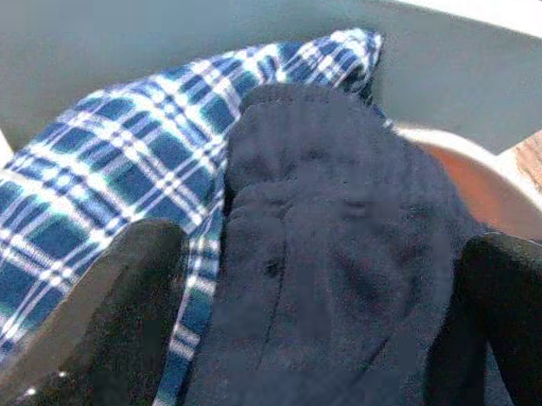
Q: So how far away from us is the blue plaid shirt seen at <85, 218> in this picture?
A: approx. 0.119 metres
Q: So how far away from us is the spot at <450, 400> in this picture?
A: approx. 0.088 metres
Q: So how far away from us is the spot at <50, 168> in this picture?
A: approx. 0.126 metres
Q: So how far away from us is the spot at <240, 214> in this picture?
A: approx. 0.111 metres
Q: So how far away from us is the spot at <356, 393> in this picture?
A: approx. 0.084 metres
